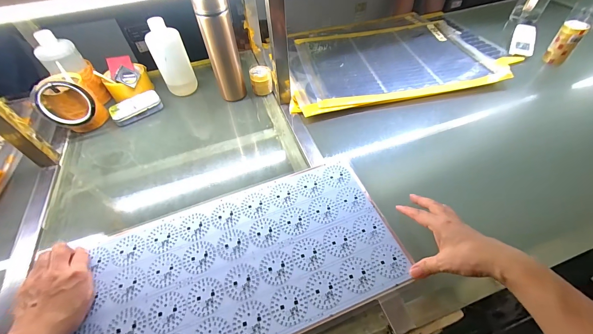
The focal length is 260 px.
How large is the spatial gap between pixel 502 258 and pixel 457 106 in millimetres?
428

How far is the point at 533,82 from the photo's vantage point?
771mm

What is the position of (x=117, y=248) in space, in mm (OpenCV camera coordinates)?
(-285, 130, 417)

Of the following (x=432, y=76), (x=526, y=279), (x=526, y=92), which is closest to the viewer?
(x=526, y=279)

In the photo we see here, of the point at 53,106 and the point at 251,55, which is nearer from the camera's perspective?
the point at 53,106

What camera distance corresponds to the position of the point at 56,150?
554 mm

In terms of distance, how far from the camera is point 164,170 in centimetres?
52.5

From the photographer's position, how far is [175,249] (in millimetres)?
413

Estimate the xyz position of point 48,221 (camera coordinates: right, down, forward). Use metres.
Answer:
(-0.435, 0.095, 0.458)

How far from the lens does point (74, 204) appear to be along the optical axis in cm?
49.4

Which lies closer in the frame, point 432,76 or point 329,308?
point 329,308

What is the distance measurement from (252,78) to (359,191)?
373mm

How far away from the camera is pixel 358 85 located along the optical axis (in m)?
0.660

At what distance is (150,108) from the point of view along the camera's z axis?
62.4 centimetres

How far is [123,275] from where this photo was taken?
1.289 ft

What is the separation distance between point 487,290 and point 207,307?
37.7cm

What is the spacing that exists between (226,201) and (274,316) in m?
0.202

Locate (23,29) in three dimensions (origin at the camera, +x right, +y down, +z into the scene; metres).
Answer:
(-0.598, -0.300, 0.572)

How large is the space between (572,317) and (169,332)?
1.431 feet

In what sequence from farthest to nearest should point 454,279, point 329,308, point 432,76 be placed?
1. point 432,76
2. point 454,279
3. point 329,308

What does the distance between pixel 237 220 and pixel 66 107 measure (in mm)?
458

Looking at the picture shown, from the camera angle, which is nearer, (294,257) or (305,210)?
(294,257)

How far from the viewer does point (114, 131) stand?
0.626 m
